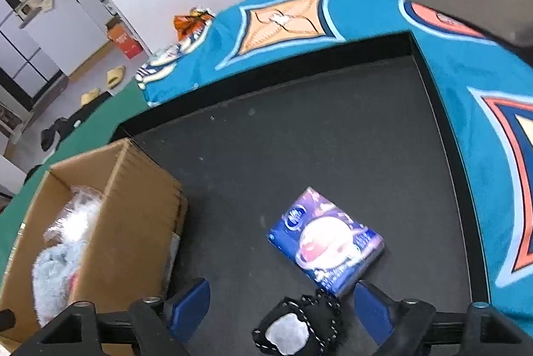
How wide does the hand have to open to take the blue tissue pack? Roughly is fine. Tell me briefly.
Around 48 millimetres across.
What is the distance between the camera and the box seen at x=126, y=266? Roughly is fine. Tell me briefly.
I'd say 216 millimetres.
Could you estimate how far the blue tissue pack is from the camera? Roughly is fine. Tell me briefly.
Around 209 millimetres.
